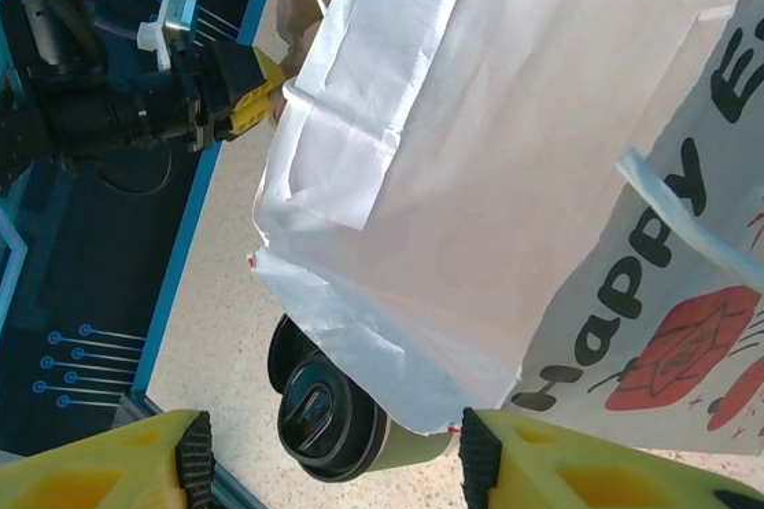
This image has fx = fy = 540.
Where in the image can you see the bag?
(504,106)
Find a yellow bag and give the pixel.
Not visible
